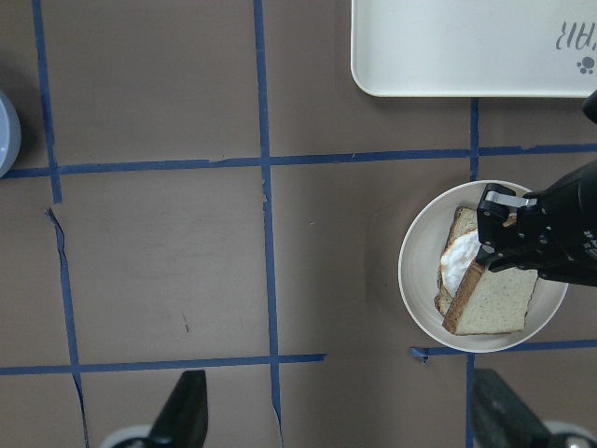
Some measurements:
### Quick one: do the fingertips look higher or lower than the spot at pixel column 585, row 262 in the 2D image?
lower

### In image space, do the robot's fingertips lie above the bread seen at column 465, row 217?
no

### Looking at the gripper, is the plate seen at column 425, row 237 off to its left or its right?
right

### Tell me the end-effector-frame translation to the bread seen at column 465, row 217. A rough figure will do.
17cm right; 3cm up; 33cm forward

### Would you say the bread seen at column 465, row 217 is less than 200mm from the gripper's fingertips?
no

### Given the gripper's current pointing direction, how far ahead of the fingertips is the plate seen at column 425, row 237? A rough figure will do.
35cm

